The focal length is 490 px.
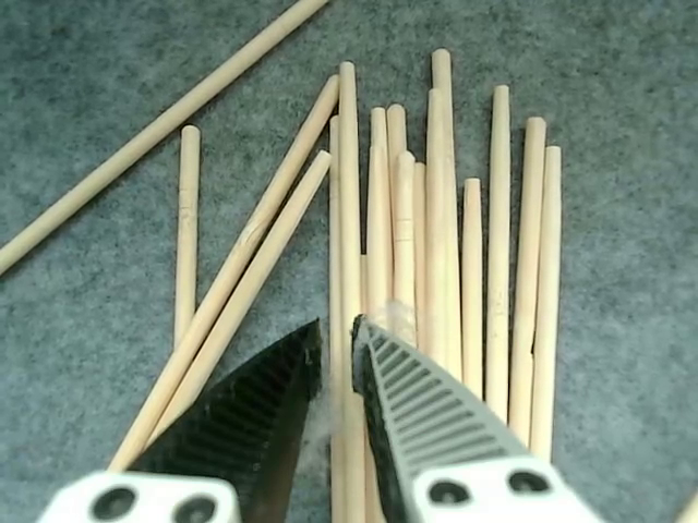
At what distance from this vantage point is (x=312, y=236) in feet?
0.459

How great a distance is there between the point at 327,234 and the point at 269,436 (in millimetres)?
63

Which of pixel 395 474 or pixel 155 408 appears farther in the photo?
pixel 155 408

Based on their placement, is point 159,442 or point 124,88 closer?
point 159,442

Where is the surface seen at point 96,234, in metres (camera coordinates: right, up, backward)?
(-0.071, 0.006, -0.143)

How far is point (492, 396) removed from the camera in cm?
13.2

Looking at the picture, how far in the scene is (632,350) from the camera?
13.6 centimetres

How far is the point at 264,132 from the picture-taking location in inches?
5.71

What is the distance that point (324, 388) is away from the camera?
0.435 ft

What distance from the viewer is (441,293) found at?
13.1 cm

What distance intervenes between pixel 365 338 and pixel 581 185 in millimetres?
76

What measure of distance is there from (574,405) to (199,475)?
102 millimetres

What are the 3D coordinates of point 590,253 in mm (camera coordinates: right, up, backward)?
(69, 0, -138)

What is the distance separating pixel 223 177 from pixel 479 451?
0.100m

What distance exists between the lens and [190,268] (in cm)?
13.9

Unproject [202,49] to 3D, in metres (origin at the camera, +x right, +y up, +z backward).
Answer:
(-0.042, 0.061, -0.148)

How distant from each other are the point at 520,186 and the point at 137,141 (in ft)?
0.360

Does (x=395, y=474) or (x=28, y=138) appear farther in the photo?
(x=28, y=138)

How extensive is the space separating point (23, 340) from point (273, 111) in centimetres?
9.6

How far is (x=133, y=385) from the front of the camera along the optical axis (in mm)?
138

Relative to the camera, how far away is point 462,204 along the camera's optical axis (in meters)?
0.140
